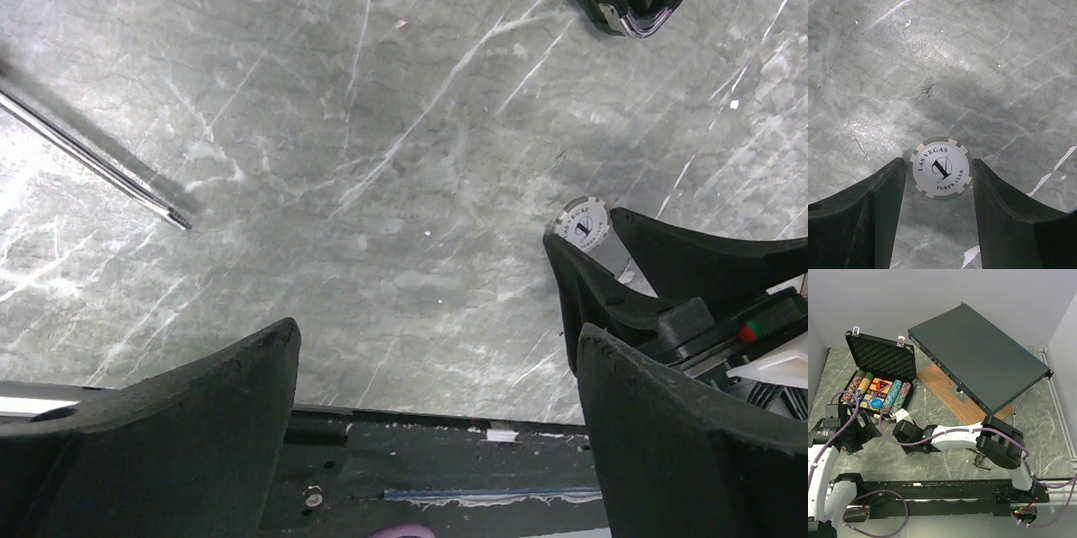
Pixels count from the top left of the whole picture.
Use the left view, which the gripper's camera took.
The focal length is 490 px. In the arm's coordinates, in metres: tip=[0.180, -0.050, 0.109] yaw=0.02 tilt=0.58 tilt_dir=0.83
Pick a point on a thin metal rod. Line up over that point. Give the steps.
Thin metal rod: pixel (90, 155)
Spot straight below the gripper: (356, 215)
Offset right in the picture ≈ -0.097 m
Offset up in the picture ≈ 0.040 m
Picture right, in the arm's axes = (cos(yaw), sin(yaw)) = (cos(0.02), sin(0.02)) = (1.000, 0.020)
Picture up, in the arm's axes = (-sin(yaw), cos(yaw)) = (-0.020, 1.000)
Move = offset right · picture right + offset up · picture up = -0.097 · (1.000, 0.020) + 0.040 · (-0.020, 1.000) = (-0.098, 0.038) m
New position = tip + move = (0.180, -0.050) + (-0.098, 0.038) = (0.082, -0.012) m
Distance to move = √((-0.098)² + 0.038²) = 0.105 m
Already lined up (within 0.02 m)? 0.105 ≥ 0.02, so no
